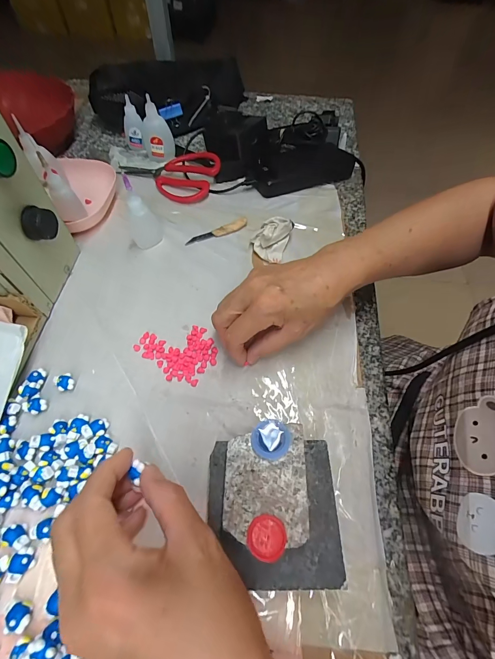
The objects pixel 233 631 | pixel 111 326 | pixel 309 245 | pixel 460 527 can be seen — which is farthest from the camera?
pixel 309 245

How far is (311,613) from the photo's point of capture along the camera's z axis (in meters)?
0.22

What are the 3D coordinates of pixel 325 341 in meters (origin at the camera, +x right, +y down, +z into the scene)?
(0.083, 0.013, 0.333)

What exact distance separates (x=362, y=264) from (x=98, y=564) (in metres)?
0.28

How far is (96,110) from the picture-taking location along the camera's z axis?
558 millimetres

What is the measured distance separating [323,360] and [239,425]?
0.355ft

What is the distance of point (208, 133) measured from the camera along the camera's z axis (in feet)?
1.60

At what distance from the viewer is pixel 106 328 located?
1.118ft

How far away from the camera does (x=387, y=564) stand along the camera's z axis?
240 millimetres

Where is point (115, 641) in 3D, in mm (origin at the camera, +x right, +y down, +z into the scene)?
(-54, 128, 129)

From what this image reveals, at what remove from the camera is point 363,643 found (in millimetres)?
216

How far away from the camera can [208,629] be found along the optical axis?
0.448 feet

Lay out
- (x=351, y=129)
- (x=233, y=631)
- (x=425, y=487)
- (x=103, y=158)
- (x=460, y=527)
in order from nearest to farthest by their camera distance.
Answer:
(x=233, y=631) < (x=460, y=527) < (x=425, y=487) < (x=103, y=158) < (x=351, y=129)

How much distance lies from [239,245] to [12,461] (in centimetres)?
32.0

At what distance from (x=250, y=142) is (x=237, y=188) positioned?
7.9 centimetres

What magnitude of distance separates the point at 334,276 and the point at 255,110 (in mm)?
538

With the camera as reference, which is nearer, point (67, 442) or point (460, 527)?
point (460, 527)

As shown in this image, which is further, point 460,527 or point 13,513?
point 13,513

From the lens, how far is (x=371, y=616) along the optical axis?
222 mm

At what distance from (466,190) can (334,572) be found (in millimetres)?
377

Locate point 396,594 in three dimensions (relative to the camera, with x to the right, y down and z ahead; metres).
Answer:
(0.110, 0.197, 0.233)

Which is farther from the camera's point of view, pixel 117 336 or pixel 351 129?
pixel 351 129

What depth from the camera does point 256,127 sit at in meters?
0.48
